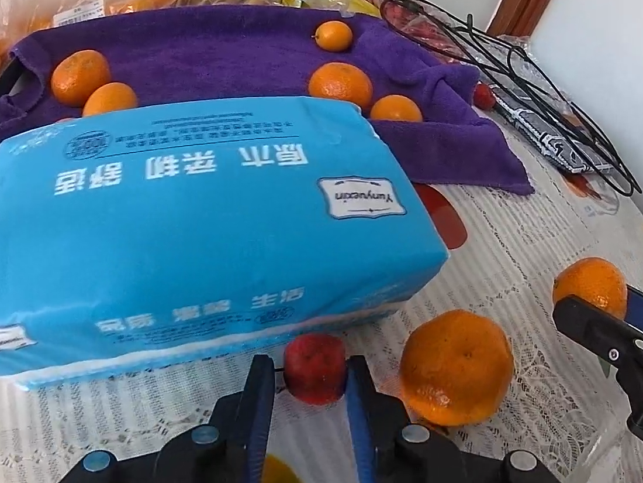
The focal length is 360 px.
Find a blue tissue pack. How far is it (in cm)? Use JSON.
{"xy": [153, 236], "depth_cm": 8.4}
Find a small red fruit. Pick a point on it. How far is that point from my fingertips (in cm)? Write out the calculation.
Where the fingertips would meet: at (306, 368), depth: about 13.1 cm
Small red fruit: at (315, 358), depth: about 11.2 cm
Ahead = object depth - fingertip depth = 11.2 - 13.1 = -1.9 cm
Right of the fingertips: about 0.3 cm
Down from the fingertips: about -0.8 cm
Straight-line distance = sqrt(ahead^2 + right^2 + down^2) = sqrt((-1.9)^2 + 0.3^2 + (-0.8)^2) = 2.1 cm
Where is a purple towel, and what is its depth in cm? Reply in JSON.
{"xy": [201, 51], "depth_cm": 25.3}
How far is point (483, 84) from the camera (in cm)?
30.0
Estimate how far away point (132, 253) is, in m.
0.081
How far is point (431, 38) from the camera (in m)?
0.312
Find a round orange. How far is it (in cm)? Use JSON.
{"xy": [458, 366], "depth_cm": 10.9}
